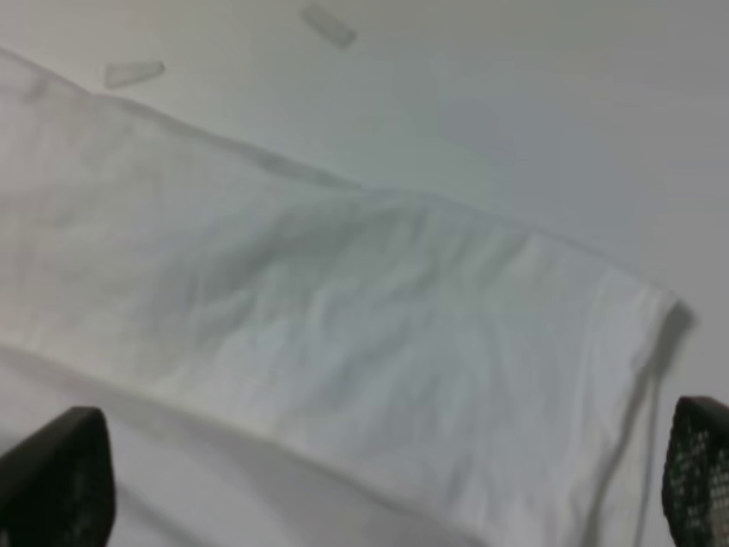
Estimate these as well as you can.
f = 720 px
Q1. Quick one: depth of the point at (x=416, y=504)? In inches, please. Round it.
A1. 13 inches

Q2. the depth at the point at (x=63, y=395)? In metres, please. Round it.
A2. 0.34 metres

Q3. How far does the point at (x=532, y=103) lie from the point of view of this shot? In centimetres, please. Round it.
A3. 38 centimetres

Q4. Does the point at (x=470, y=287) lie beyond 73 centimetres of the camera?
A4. no

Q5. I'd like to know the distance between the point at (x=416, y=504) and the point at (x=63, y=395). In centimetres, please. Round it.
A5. 17 centimetres

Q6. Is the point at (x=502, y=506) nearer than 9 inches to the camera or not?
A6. no

